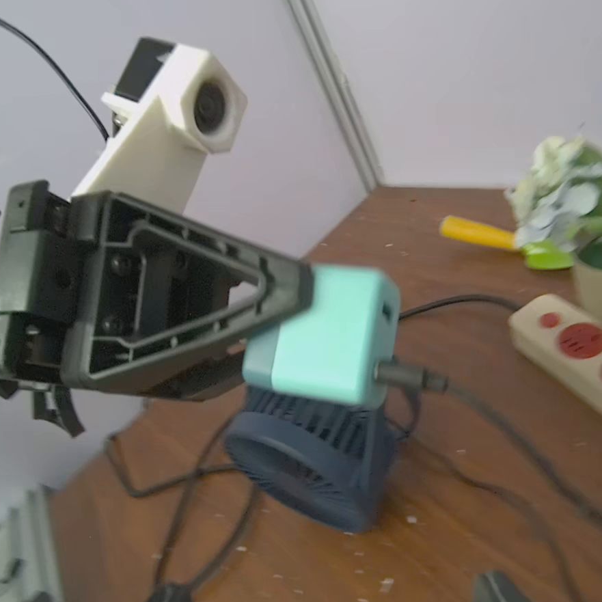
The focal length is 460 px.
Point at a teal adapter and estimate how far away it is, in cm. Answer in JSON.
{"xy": [322, 333], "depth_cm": 15.2}
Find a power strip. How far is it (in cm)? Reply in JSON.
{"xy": [535, 323], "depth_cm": 39.2}
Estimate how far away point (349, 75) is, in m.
0.776
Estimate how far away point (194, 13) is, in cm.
66.0
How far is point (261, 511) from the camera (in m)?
0.441
